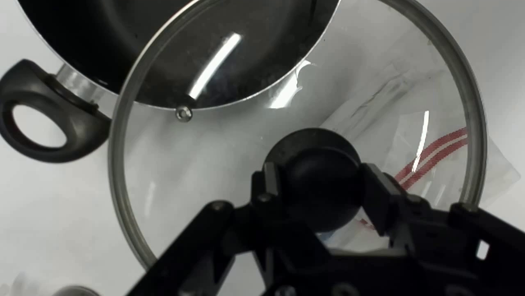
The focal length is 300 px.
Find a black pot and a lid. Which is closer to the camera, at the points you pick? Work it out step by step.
Black pot: pixel (97, 32), depth ≈ 30.1 cm
Lid: pixel (290, 83), depth ≈ 34.6 cm
Depths: 30.1 < 34.6
Closer to the camera: black pot
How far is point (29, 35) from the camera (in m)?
0.325
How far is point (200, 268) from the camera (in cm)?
8.9
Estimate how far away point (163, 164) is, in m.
0.356
